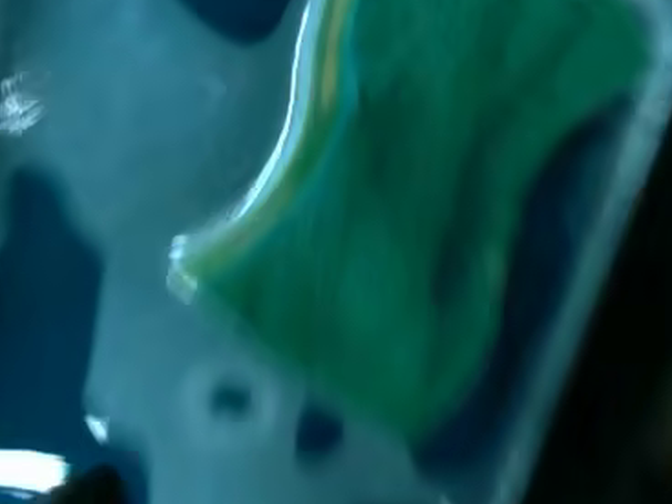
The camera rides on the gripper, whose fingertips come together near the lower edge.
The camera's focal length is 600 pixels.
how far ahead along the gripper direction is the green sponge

The axial distance from the jaws to the green sponge is 0.058 meters.

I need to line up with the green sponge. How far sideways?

The sideways correction needed to align the end effector with the green sponge is 0.021 meters right.

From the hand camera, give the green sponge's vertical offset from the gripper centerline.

The vertical component of the green sponge's offset from the gripper axis, in the wrist image, is 0.062 meters up.

